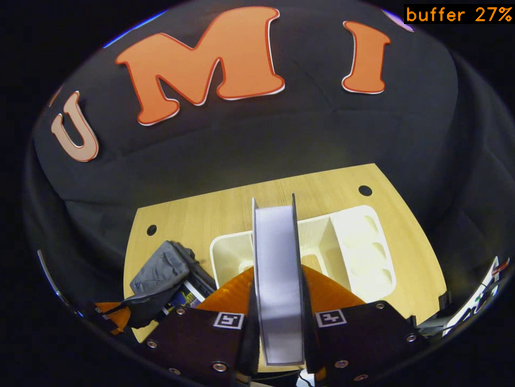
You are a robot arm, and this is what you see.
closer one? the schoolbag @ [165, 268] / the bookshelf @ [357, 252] the bookshelf
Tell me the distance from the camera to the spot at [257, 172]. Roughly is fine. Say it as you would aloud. five hundred ninety-four millimetres
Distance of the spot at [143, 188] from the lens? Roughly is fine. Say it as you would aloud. five hundred forty-seven millimetres
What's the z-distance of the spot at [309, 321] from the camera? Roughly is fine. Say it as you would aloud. fifty-eight millimetres
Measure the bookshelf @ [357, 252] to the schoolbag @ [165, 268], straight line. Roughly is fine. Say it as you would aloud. four hundred ninety-eight millimetres
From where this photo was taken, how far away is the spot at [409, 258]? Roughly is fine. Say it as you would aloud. three hundred thirty-two millimetres
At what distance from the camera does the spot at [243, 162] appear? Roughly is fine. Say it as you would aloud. five hundred thirty-nine millimetres
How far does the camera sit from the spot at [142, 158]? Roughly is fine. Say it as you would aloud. four hundred thirty-four millimetres
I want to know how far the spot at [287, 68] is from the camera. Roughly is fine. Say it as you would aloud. two hundred seventy millimetres
